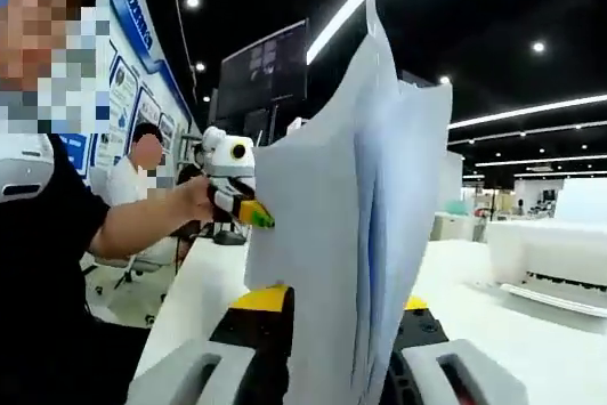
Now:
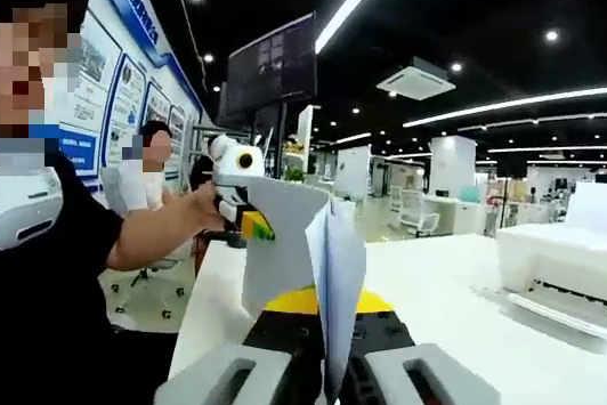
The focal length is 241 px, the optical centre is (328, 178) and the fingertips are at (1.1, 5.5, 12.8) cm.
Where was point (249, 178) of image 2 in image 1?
[242, 168]
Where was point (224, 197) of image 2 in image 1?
[219, 188]
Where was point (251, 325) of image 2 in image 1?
[218, 322]
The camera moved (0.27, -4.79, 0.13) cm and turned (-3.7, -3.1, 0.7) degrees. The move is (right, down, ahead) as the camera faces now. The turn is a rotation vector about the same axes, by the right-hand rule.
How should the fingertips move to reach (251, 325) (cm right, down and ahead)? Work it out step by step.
In image 1: (218, 322)
Lens distortion: too large to triangulate
Estimated depth ≈ 29.4 cm
Right of the camera ≈ -11.4 cm
Down from the camera ≈ 21.8 cm
Offset = (right, down, depth) − fingertips = (-11.4, 21.8, 29.4) − (1.1, 5.5, 12.8) = (-12.5, 16.3, 16.6) cm
If I closed now, would that point be between the fingertips? no
